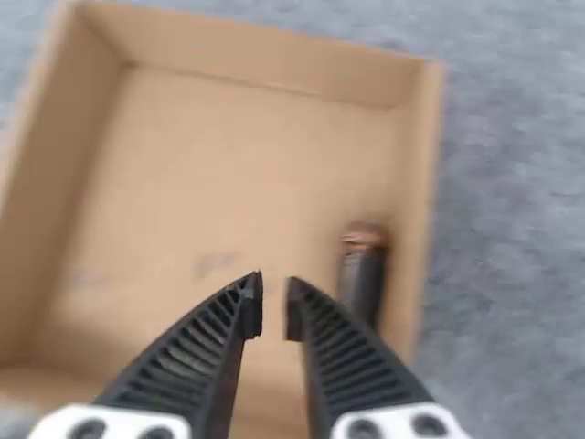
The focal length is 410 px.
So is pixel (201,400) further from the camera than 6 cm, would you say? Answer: Yes
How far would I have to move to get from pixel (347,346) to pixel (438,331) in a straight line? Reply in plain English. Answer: Just about 10.2 cm.
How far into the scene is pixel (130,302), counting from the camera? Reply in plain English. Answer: 20.0 cm, roughly.
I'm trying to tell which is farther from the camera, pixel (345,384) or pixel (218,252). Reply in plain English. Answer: Pixel (218,252) lies farther out.
